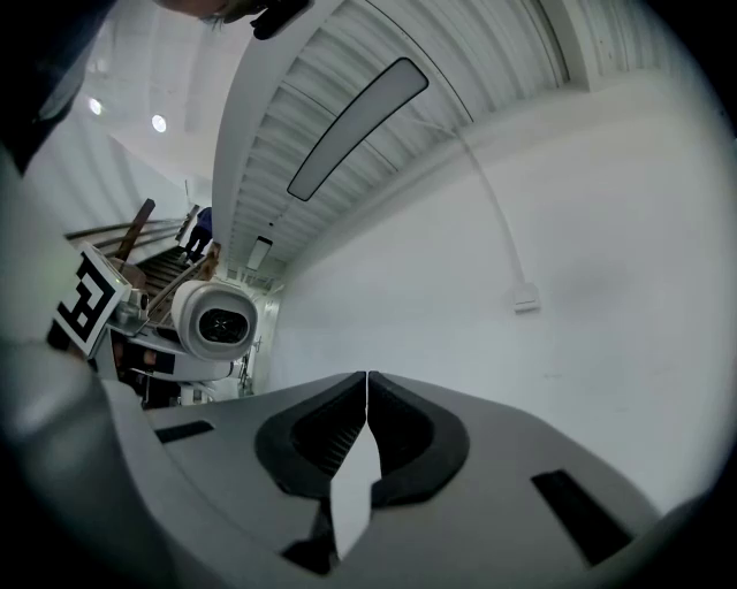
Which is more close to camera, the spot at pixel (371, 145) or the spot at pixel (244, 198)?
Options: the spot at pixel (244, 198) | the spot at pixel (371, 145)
the spot at pixel (371, 145)
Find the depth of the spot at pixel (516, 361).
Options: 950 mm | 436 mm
436 mm
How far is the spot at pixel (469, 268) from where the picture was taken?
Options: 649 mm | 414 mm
649 mm
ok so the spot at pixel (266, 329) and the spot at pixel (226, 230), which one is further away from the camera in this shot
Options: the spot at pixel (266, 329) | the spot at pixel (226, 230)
the spot at pixel (266, 329)
